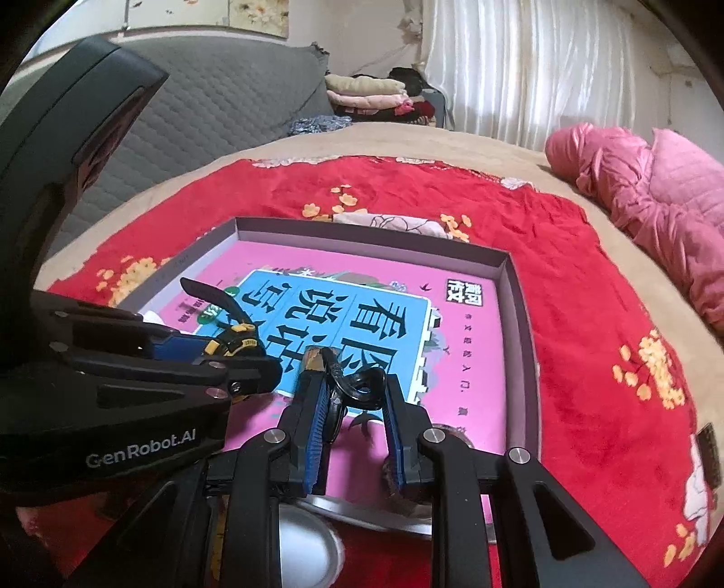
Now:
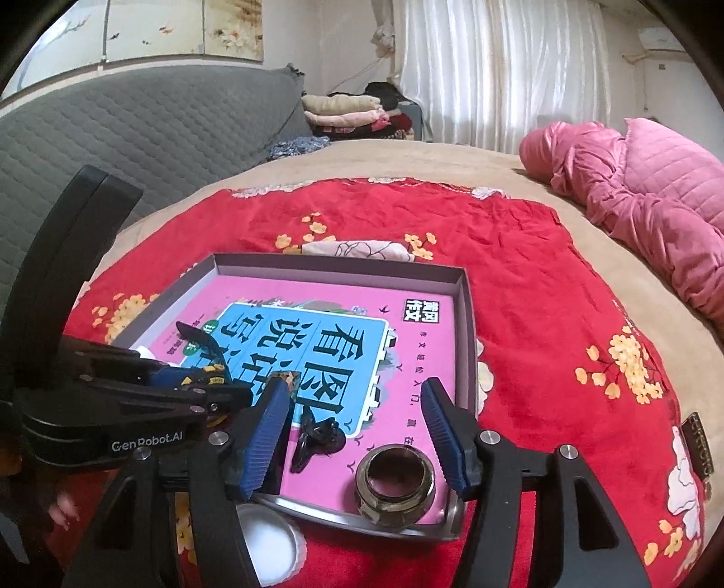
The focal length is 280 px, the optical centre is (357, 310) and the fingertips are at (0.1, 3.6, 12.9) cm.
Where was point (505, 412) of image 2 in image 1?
[552, 405]
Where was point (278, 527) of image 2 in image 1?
[313, 531]
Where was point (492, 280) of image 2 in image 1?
[530, 269]
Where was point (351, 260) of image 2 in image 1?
[388, 233]
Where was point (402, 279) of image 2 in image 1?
[442, 258]
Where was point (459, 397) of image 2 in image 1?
[511, 386]
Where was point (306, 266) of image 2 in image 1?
[338, 235]
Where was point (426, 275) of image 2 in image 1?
[468, 256]
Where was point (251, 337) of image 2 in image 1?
[278, 307]
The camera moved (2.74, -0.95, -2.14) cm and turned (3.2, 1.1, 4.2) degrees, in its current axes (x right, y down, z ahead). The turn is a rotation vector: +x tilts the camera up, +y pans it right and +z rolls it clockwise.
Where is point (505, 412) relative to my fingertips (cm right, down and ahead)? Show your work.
Match in image 1: (552, 405)
Lens distortion: too large to triangulate
Depth by eye ≈ 16.3 cm
Right of the camera ≈ 10.1 cm
Down from the camera ≈ 7.0 cm
From the fingertips = (right, down, depth) − fingertips = (10.1, 7.0, 16.3) − (0.1, 3.6, 12.9) = (10.0, 3.4, 3.4) cm
Between the fingers? no
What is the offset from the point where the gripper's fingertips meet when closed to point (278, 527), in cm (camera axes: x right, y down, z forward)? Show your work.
Match in image 1: (313, 531)
Lens distortion: too large to triangulate
Depth by eye ≈ 10.9 cm
Right of the camera ≈ -4.1 cm
Down from the camera ≈ 11.4 cm
From the fingertips = (right, down, depth) − fingertips = (-4.1, 11.4, 10.9) − (0.1, 3.6, 12.9) = (-4.2, 7.8, -2.0) cm
Between the fingers? no
